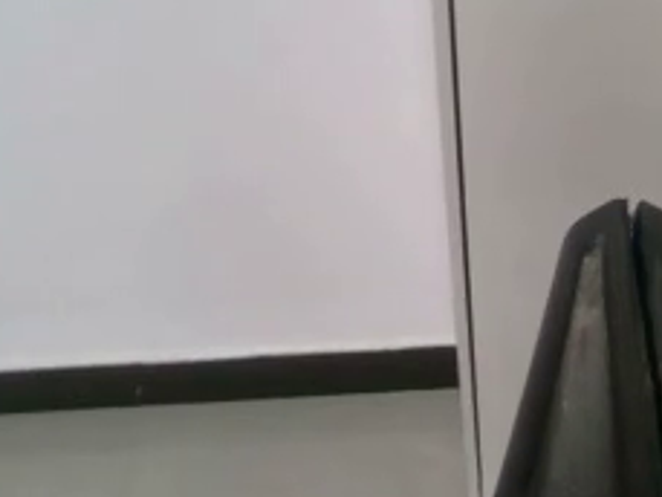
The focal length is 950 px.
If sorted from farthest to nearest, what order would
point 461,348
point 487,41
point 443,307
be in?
point 443,307, point 461,348, point 487,41

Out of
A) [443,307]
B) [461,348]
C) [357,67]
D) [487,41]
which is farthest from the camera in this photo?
[443,307]

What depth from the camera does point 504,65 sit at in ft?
1.607

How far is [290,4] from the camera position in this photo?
76.3 cm

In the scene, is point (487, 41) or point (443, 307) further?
point (443, 307)

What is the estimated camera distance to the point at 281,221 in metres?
0.906

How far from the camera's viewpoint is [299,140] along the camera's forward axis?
84.5 centimetres

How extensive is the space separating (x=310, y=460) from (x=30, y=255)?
0.327m

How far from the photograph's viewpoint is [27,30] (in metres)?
0.803

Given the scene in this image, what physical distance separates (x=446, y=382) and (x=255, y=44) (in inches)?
16.63

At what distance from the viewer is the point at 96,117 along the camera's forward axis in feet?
2.782

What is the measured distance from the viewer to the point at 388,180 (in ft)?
2.840

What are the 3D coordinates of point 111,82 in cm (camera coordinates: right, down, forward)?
(-16.8, -13.2, 82.5)

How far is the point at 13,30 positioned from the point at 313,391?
45.7 centimetres

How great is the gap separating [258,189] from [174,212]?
0.081 m

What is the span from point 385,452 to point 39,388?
36.2 centimetres

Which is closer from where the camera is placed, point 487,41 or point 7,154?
point 487,41

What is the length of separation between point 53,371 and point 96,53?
383 millimetres

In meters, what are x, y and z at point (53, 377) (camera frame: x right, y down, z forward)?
(-0.272, 0.132, 1.059)

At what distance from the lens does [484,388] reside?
0.660 m

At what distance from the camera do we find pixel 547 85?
497 millimetres

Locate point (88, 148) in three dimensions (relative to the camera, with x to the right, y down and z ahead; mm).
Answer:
(-195, -83, 871)
